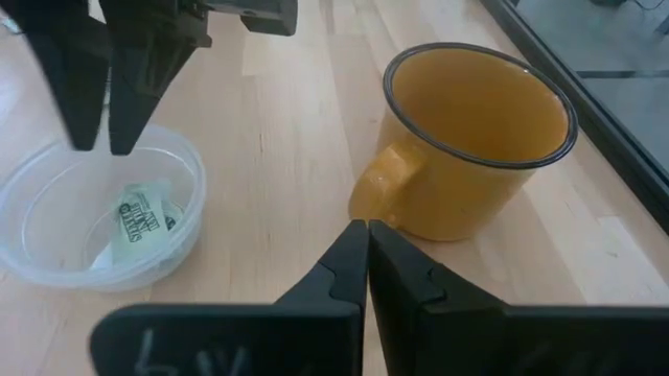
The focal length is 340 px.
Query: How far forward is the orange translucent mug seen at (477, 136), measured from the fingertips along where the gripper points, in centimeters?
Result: 16.2 centimeters along the approach axis.
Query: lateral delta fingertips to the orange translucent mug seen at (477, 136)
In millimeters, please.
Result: Something like 99 millimeters to the right.
